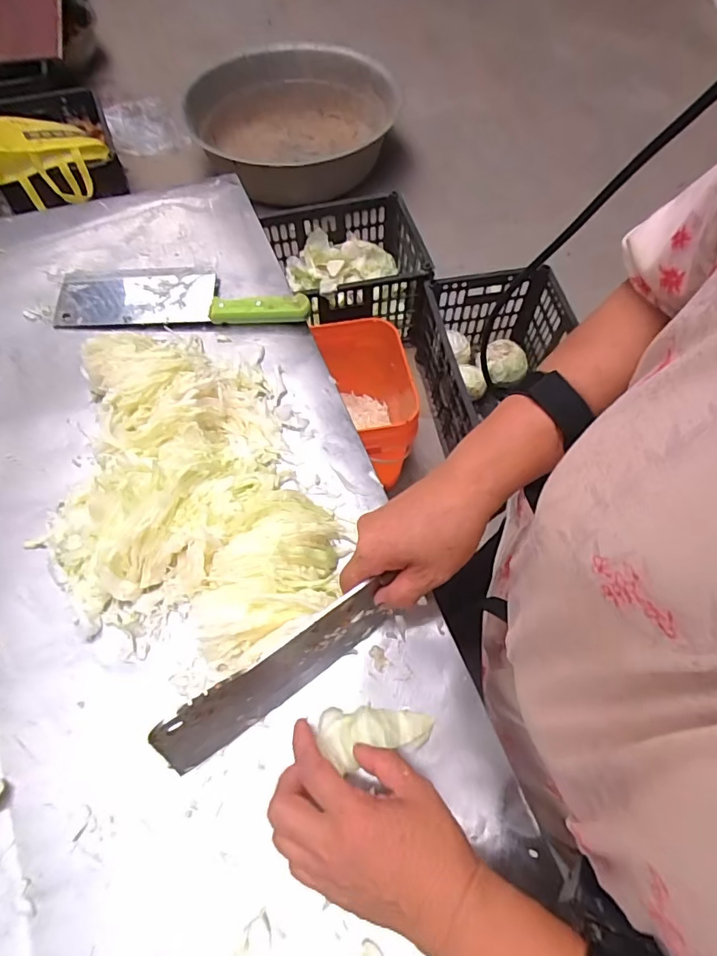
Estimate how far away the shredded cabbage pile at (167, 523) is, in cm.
45.9
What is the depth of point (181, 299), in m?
0.574
